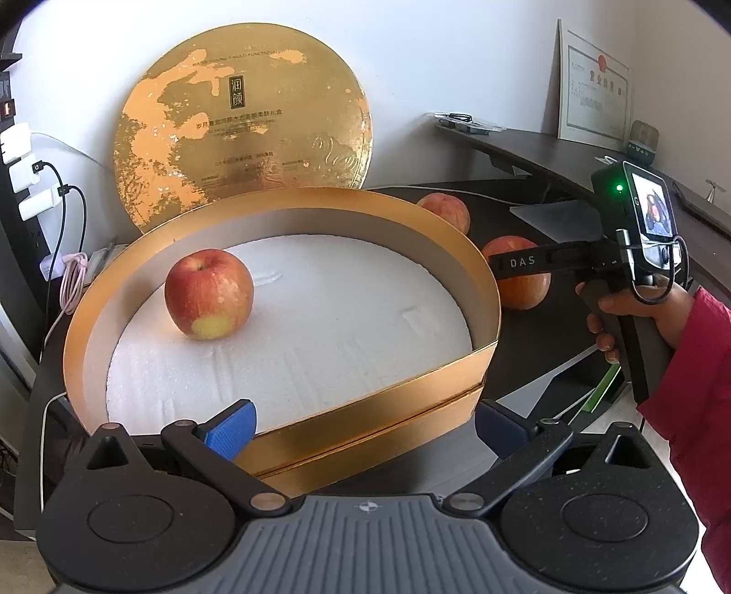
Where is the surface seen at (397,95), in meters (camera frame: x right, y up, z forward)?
(0.046, 0.399, 0.506)

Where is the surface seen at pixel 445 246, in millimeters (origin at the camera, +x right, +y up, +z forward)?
(74, 74, 331)

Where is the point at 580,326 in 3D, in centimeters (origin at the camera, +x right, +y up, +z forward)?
(24.1, -0.6, 34.0)

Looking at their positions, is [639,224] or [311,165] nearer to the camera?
[639,224]

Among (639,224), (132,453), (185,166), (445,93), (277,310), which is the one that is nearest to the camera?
(132,453)

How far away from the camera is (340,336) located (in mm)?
297

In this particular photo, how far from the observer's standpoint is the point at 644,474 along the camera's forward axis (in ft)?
0.179

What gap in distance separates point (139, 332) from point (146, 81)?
1.097 feet

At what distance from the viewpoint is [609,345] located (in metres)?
0.227

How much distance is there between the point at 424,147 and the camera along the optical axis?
596 mm

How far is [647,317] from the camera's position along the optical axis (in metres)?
0.187

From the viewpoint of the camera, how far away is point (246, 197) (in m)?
0.379

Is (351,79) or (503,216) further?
(503,216)

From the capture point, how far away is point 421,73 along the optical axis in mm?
491

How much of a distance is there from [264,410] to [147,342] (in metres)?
0.152

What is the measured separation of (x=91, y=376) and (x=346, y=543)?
0.919ft

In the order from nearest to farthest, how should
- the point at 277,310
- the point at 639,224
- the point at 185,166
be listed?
the point at 639,224
the point at 277,310
the point at 185,166

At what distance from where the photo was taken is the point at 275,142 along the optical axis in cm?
38.8

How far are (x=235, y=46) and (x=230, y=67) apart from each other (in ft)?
0.115

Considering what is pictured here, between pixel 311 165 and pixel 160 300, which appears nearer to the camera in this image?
pixel 160 300

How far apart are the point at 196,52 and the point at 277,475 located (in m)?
0.495

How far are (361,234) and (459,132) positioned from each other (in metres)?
0.286

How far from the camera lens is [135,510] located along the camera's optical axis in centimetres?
4.8
